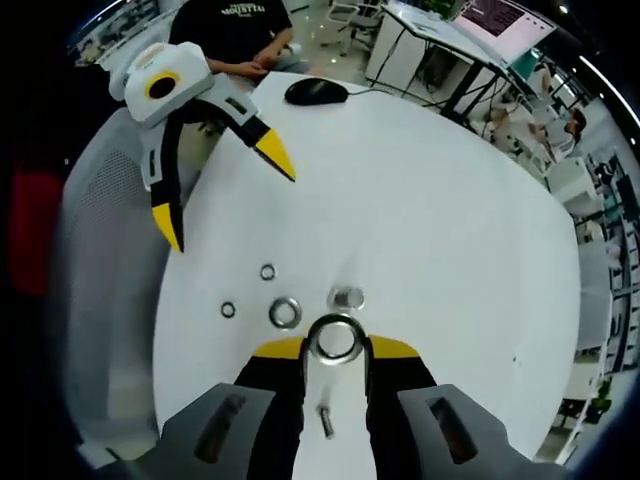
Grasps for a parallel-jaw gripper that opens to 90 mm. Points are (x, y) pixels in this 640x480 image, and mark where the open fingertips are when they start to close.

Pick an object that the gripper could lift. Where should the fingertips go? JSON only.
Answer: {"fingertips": [[346, 318], [347, 278]]}

